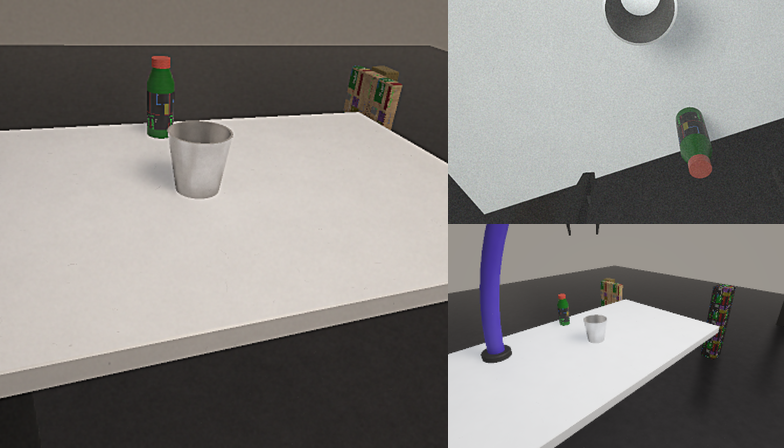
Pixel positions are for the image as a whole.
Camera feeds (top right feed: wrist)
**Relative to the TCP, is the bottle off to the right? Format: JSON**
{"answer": true}

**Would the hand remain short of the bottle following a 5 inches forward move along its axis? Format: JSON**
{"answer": true}

